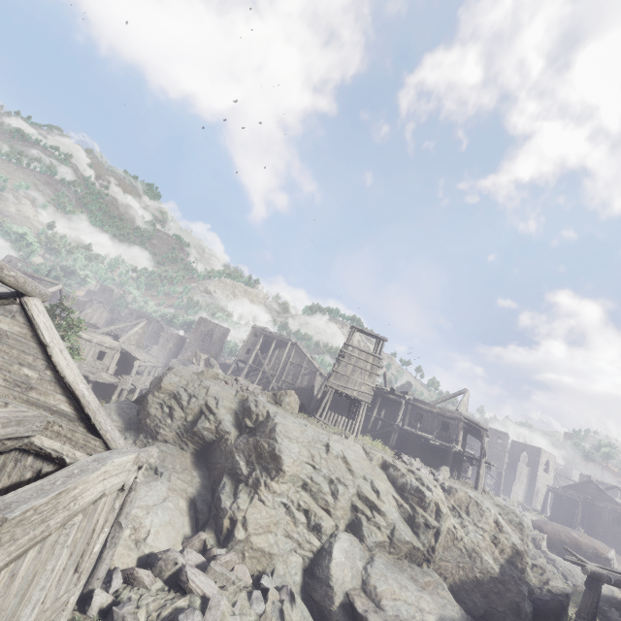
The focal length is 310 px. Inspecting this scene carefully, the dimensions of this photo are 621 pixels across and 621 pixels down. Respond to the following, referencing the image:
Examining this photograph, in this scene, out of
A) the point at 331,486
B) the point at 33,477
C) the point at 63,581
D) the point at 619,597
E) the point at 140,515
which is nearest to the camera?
the point at 63,581

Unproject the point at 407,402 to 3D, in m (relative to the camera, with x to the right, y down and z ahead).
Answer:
(9.65, 9.17, 31.05)

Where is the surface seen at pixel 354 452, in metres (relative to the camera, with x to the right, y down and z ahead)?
(2.51, 8.08, 17.66)

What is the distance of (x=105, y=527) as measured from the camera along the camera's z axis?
7652 mm

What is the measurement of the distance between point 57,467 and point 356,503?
12.8 metres

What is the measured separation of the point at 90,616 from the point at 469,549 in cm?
1721

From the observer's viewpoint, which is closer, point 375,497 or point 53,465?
point 53,465

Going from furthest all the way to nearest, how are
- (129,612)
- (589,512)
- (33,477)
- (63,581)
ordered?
1. (589,512)
2. (129,612)
3. (33,477)
4. (63,581)

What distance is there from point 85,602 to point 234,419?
356 inches

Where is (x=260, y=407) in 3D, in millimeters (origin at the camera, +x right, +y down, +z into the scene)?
(-2821, 5451, 17531)

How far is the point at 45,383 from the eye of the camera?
7.96 meters

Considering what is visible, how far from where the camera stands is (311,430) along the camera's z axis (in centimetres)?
1752

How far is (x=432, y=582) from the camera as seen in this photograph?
1520cm

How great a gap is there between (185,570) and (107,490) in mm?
5673

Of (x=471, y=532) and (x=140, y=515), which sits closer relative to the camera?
(x=140, y=515)

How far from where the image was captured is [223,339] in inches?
2248

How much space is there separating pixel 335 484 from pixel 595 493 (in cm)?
5413

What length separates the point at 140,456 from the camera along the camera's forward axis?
8031 mm

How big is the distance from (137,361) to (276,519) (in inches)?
909

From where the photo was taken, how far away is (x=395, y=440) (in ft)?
91.2

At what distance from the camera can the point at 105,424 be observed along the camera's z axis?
25.7 ft

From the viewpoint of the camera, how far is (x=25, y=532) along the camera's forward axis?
4.35m

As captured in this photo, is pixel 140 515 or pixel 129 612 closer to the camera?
pixel 129 612
